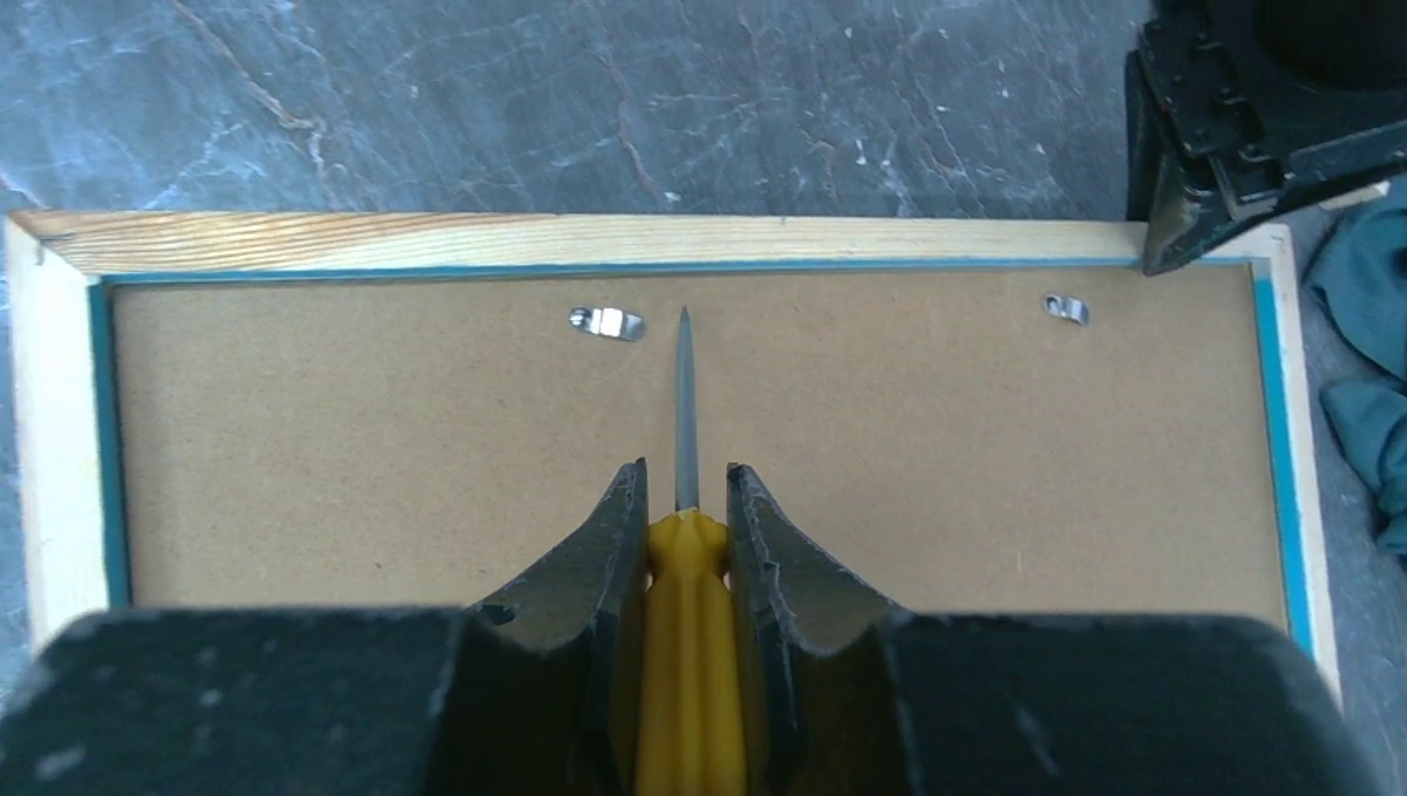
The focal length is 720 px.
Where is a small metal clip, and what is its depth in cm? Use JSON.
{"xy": [603, 322], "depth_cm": 21.6}
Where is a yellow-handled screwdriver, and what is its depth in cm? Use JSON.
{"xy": [691, 762], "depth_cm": 9.1}
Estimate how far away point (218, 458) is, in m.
0.181
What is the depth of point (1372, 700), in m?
0.335
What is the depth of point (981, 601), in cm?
25.2
